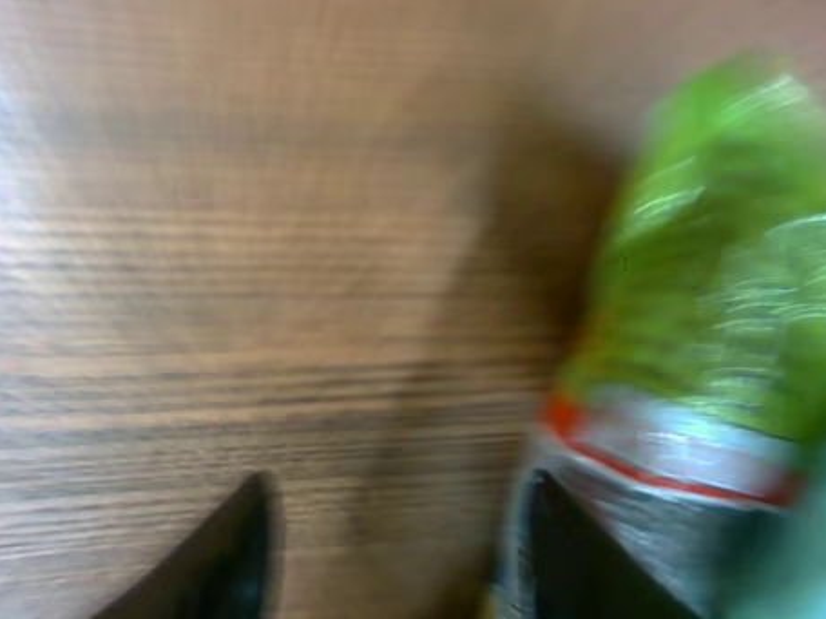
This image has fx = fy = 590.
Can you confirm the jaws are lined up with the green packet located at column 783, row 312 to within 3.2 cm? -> no
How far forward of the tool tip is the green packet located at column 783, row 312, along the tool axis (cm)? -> around 1.3 cm
